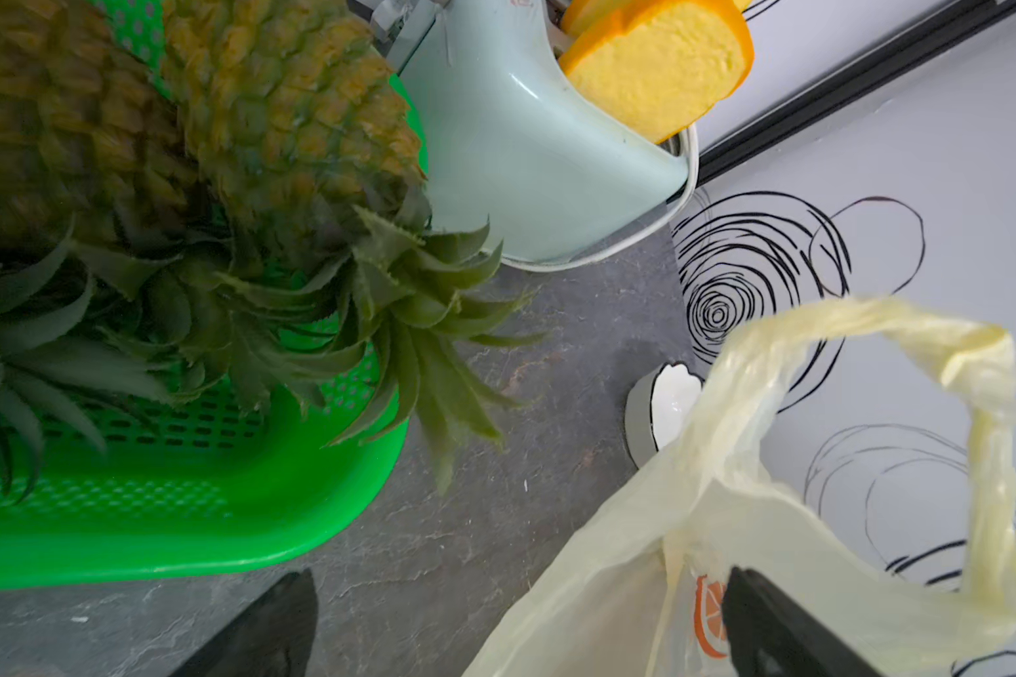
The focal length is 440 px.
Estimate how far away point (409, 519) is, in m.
0.31
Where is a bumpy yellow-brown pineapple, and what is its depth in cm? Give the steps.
Location: (274, 71)
Opposite edges: (192, 153), (372, 47)
Size in the image = √((372 - 192)² + (153 - 47)²) = 209 px
Physical size ≈ 8.7 cm
Distance = focal length × physical size / size in the image = 440 × 8.7 / 209 = 18.3 cm
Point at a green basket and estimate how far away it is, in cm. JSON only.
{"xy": [217, 492], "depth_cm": 20.9}
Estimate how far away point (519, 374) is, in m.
0.41
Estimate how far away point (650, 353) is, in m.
0.56
